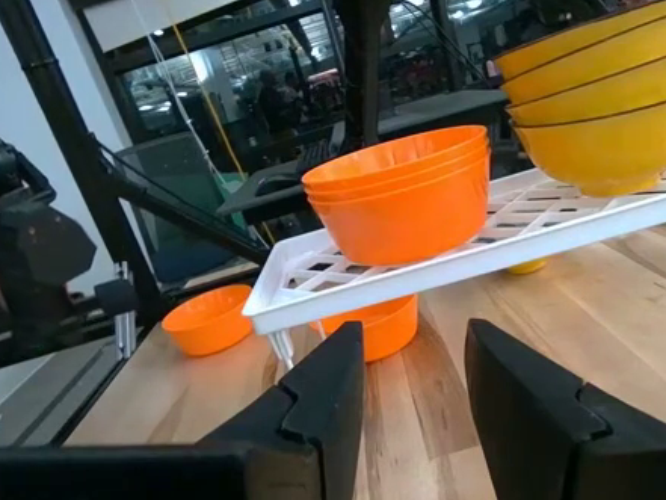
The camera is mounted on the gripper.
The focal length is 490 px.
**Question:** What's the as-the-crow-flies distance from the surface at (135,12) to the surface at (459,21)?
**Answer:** 1.99 meters

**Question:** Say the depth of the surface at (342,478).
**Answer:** 0.07 meters

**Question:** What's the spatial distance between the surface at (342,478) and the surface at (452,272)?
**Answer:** 0.20 meters

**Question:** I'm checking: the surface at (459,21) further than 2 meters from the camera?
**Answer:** Yep

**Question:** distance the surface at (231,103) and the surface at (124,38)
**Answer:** 0.75 meters

